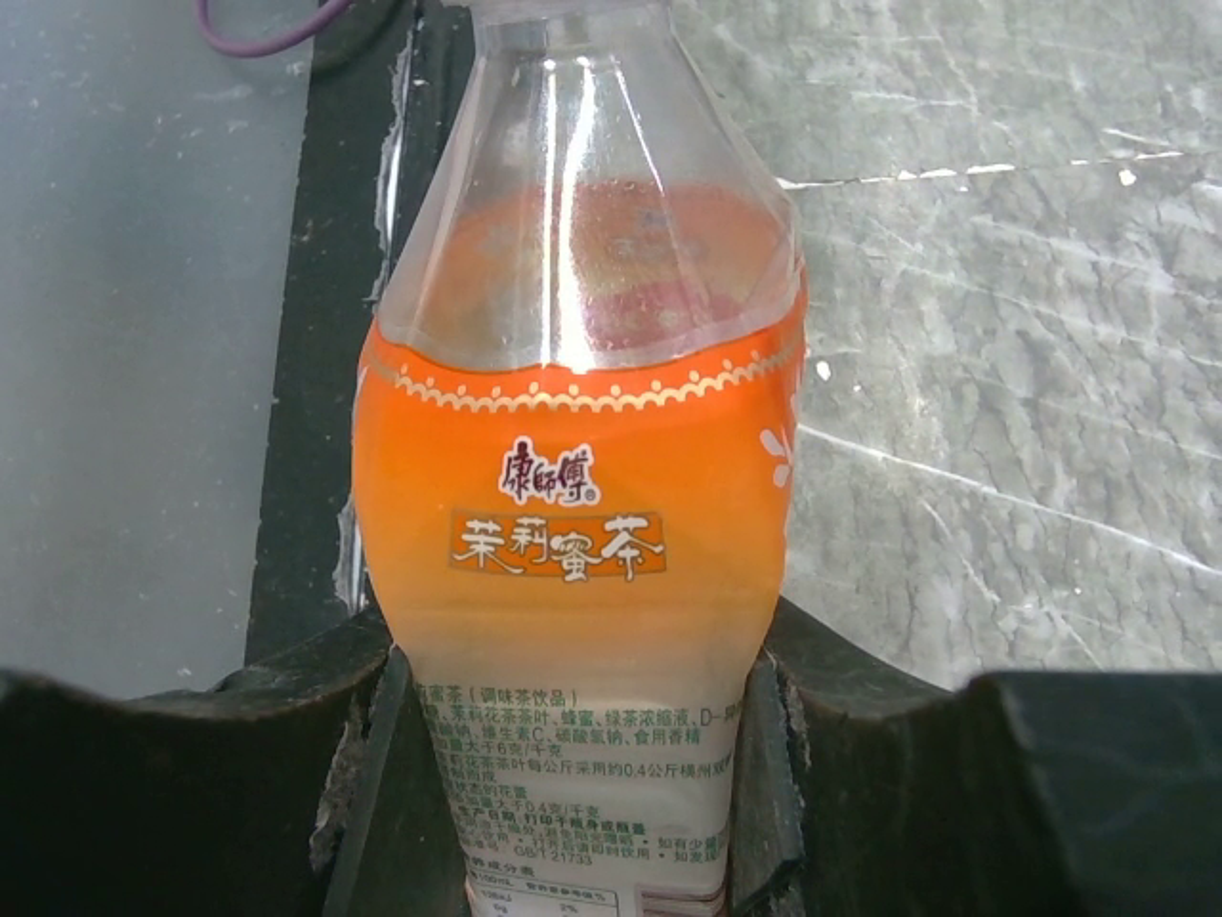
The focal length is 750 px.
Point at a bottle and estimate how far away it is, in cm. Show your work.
Location: (583, 354)
Edge pixels: (355, 438), (792, 479)
Size in pixels = sqrt((792 - 355)^2 + (479 - 438)^2) = 439 px
Actual size ≈ 5.1 cm
Distance from the camera = focal length * actual size / size in pixels = 750 * 5.1 / 439 = 8.7 cm
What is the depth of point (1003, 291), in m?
0.298
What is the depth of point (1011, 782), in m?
0.030
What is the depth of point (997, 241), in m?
0.302
